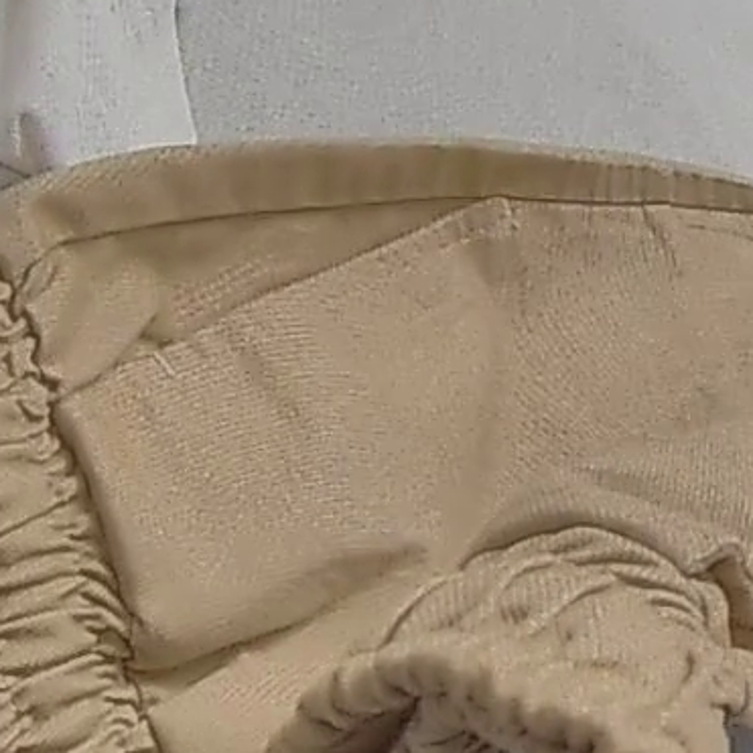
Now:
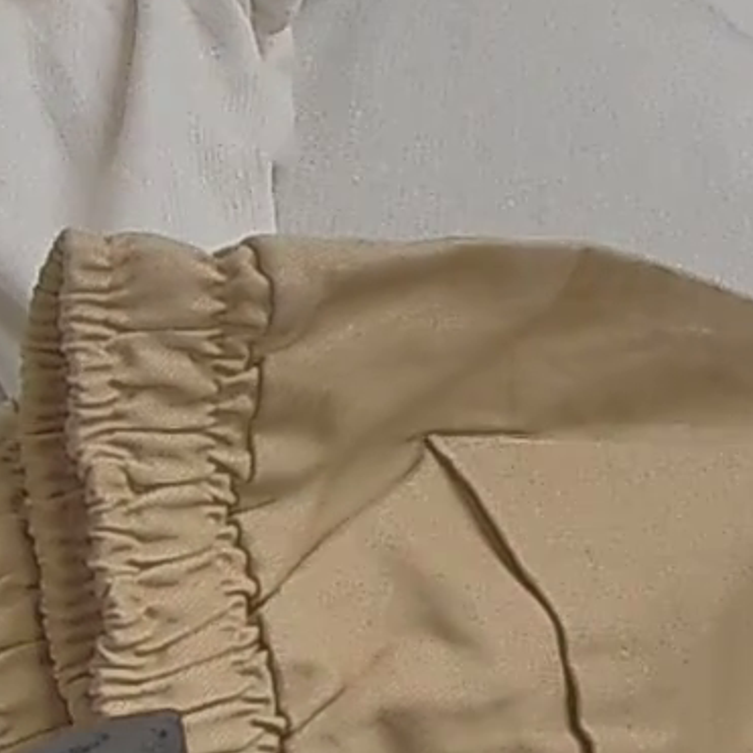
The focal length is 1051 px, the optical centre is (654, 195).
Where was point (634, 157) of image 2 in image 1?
[527, 3]
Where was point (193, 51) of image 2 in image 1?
out of view
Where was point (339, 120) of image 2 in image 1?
out of view
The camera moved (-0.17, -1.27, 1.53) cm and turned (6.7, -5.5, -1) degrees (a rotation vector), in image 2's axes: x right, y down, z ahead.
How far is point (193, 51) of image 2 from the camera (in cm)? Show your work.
In image 1: out of view, so can't triangulate
Estimated depth ~ 20.3 cm
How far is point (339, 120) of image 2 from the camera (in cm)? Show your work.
In image 1: out of view, so can't triangulate
Estimated depth ~ 29.2 cm
